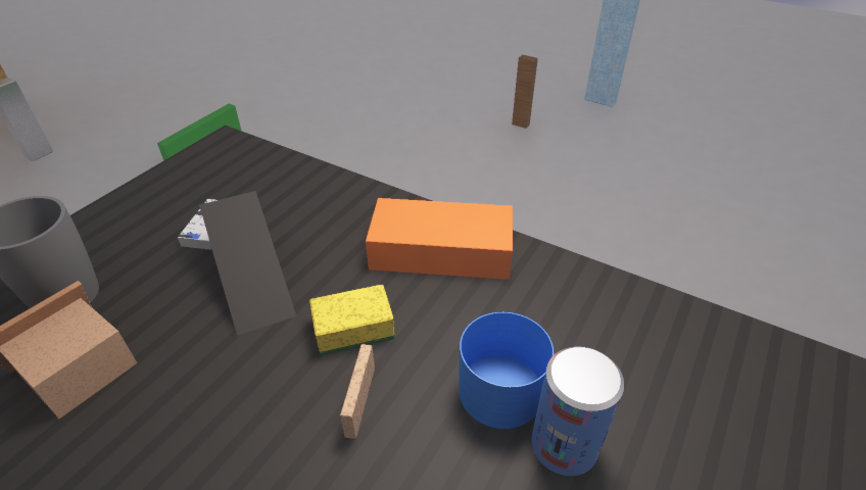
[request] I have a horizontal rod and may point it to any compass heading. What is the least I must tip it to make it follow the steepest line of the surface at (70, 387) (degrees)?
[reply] 90°
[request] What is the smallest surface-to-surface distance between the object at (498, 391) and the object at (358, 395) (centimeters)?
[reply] 9.6 cm
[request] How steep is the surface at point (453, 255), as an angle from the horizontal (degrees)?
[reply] 90°
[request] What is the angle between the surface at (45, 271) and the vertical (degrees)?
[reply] 3°
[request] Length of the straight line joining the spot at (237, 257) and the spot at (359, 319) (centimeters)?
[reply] 18.8 cm
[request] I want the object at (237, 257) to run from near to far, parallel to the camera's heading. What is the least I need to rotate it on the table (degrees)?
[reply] 24°
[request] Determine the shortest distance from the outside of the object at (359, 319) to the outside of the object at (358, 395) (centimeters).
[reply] 2.9 cm
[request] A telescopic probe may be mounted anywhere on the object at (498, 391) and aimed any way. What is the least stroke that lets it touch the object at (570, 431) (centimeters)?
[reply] 0.7 cm
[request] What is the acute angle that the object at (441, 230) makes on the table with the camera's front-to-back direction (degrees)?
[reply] 84°
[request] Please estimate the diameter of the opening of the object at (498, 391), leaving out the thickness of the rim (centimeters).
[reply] 9.1 cm
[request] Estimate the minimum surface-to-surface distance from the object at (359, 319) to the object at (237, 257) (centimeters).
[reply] 2.4 cm
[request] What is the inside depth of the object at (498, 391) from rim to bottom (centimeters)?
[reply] 7.3 cm
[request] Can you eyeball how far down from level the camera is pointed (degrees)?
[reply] 42°
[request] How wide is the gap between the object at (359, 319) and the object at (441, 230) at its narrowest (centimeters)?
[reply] 6.0 cm
